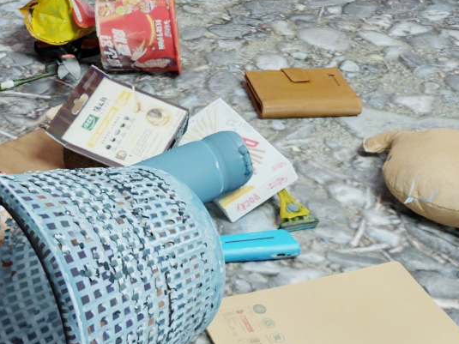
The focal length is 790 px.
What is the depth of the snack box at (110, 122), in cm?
86.8
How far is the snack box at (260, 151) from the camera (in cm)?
86.6
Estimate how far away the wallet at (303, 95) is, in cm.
103.5
